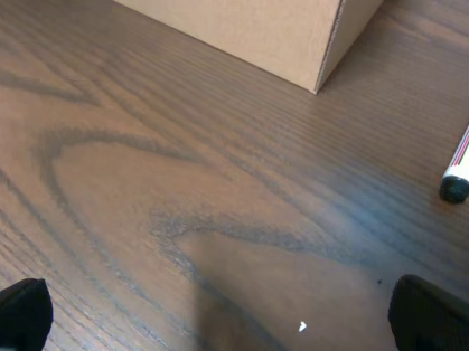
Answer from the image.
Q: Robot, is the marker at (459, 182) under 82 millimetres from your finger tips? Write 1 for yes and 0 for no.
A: 0
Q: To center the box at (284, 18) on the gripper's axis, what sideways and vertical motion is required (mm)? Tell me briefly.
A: The gripper should go 39 millimetres right and 65 millimetres up.
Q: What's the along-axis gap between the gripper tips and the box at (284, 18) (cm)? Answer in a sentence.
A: The forward offset of the box at (284, 18) from the gripper's fingertips along the gripper's pointing direction is 15.5 centimetres.
